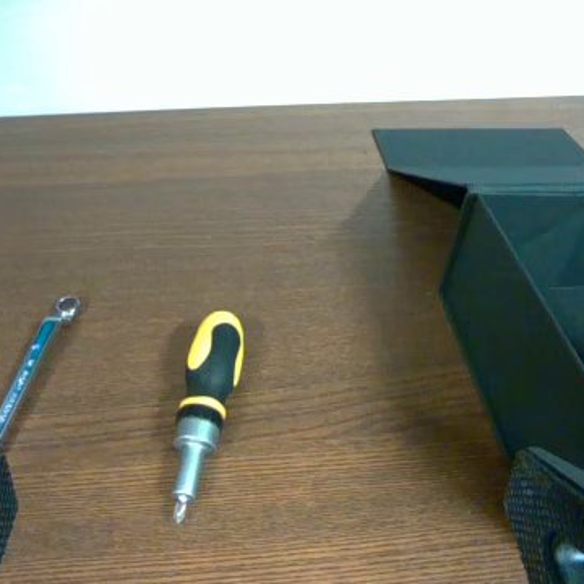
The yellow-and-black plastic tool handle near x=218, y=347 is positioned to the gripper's left.
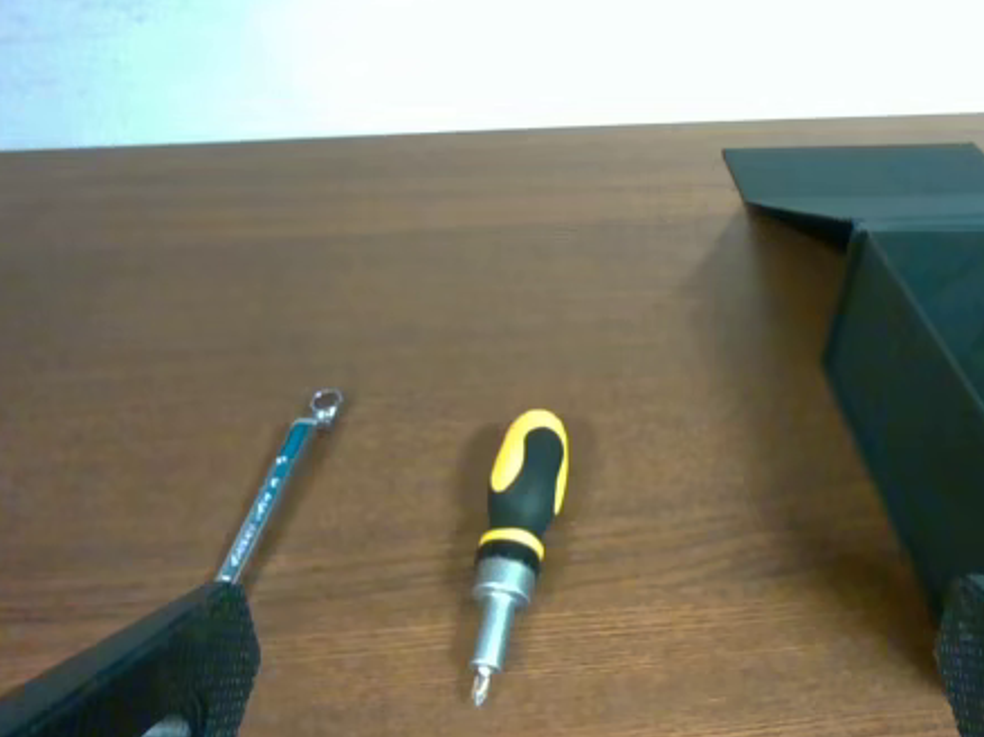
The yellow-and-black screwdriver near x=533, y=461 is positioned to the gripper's left.
